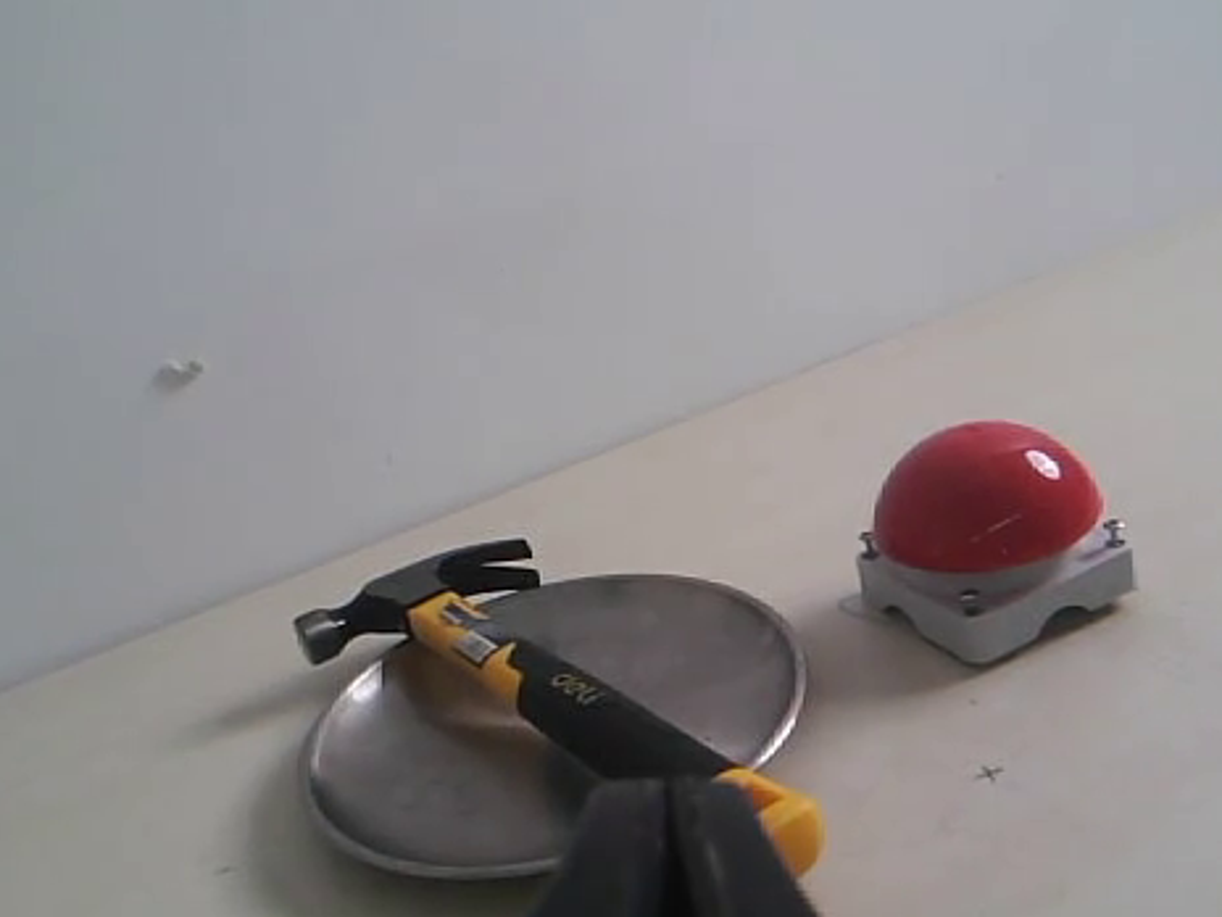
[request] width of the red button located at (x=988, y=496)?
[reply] 87mm.
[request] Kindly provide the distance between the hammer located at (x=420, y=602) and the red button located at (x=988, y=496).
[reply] 250mm.
